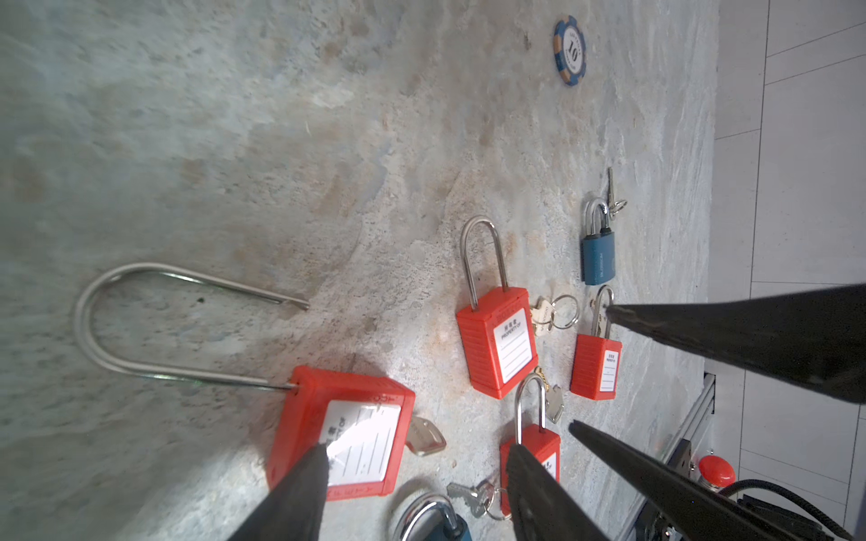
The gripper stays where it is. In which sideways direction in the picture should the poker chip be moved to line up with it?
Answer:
Left
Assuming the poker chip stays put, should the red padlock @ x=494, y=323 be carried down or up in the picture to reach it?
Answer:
Up
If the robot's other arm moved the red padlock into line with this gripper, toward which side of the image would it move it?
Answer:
Left
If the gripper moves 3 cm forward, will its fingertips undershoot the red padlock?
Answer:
Yes
